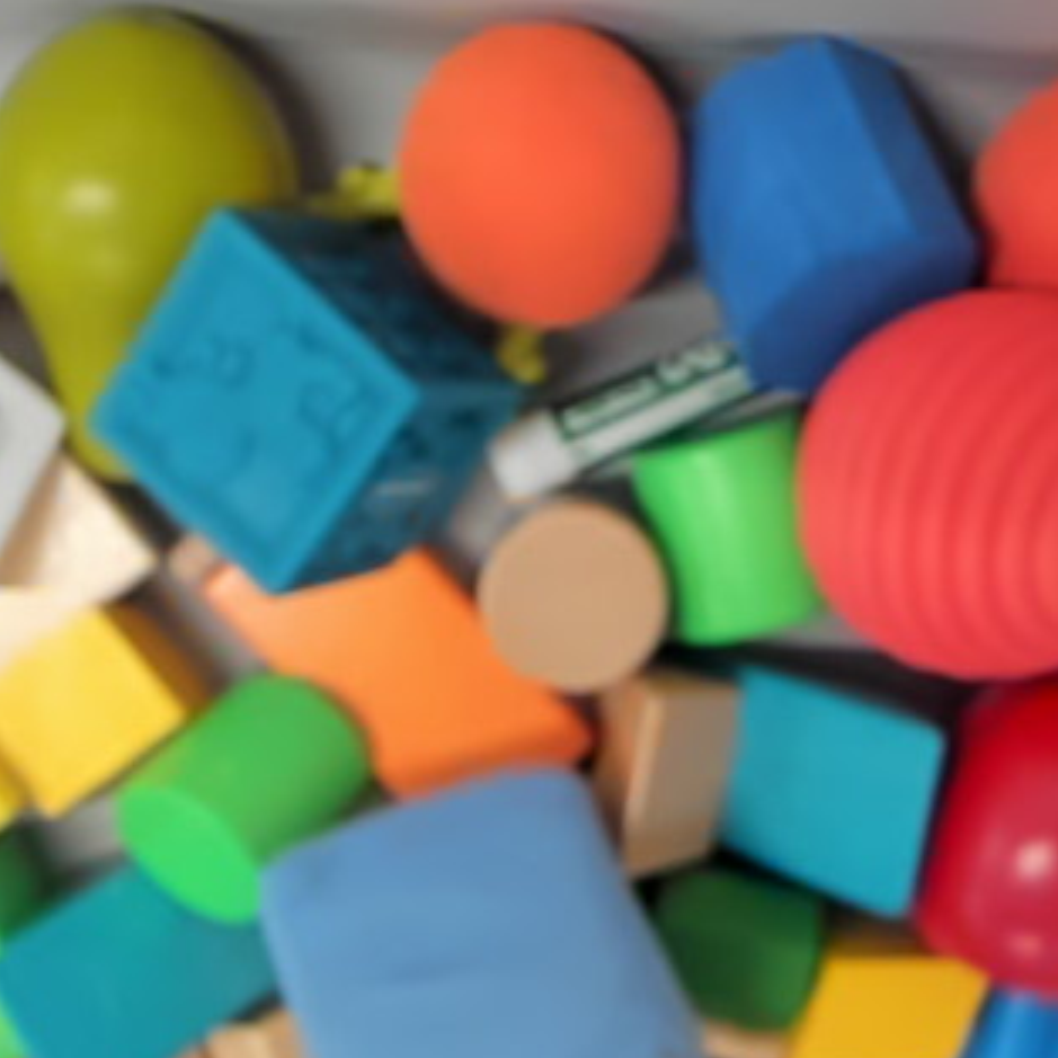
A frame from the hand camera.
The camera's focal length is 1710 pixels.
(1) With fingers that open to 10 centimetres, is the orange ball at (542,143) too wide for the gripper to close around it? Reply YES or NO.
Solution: NO.
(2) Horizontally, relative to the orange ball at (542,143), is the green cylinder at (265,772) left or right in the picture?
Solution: Left.
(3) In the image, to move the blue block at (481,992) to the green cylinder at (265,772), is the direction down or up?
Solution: Up.
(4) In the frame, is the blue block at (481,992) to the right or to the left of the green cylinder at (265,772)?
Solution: Right.
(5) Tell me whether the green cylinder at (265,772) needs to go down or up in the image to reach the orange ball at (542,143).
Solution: Up.
